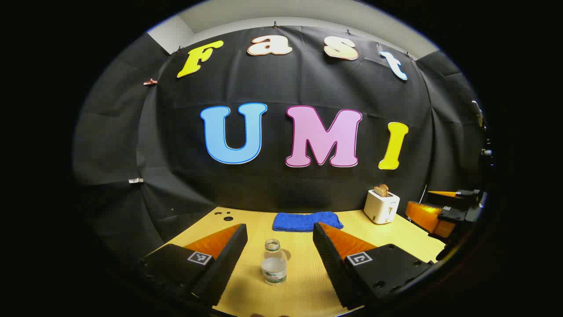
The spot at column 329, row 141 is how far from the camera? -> I'd say 0.622m.
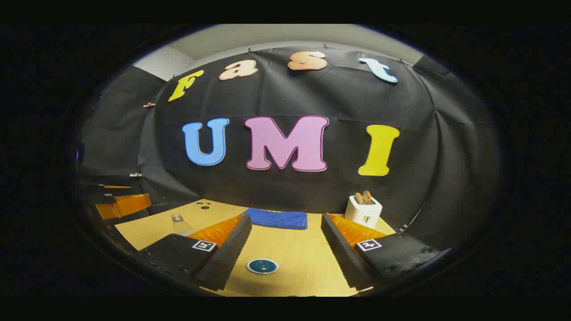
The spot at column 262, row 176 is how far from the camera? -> I'd say 0.632m.
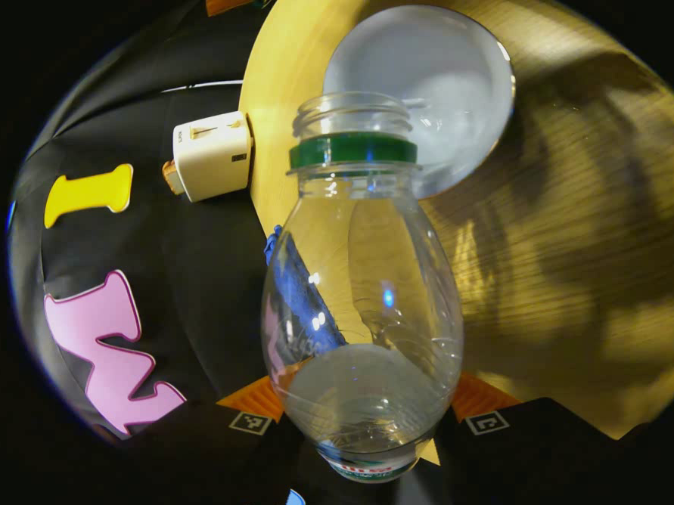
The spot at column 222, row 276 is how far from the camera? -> I'd say 0.477m.
